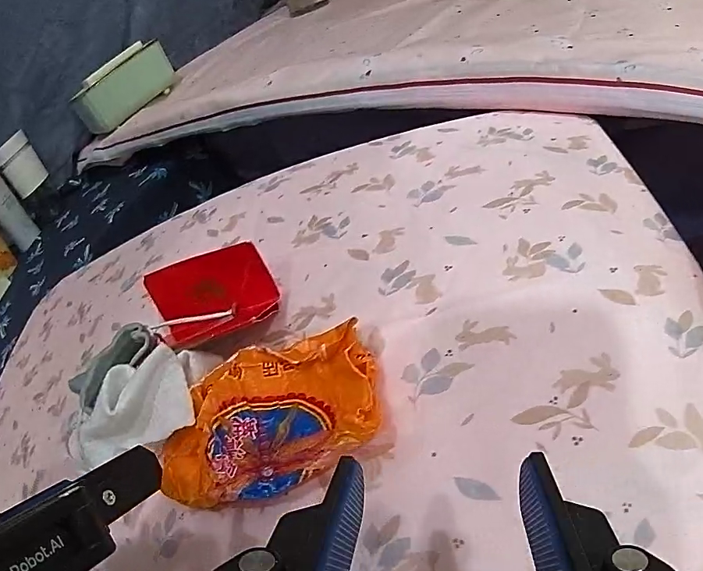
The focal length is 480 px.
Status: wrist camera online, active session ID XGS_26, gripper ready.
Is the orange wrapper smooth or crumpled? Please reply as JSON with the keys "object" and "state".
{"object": "orange wrapper", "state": "crumpled"}
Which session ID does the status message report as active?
The active session ID is XGS_26.
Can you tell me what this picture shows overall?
A robot gripper reaches over a pale pink cloth printed with rabbits and leaves, where a crumpled orange wrapper, a red packet or box and some bunched-up cloth or tissue are lying.
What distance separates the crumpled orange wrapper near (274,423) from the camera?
23.4 cm or so.
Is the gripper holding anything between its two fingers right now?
No, nothing.
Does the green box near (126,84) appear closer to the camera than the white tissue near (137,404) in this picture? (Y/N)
N
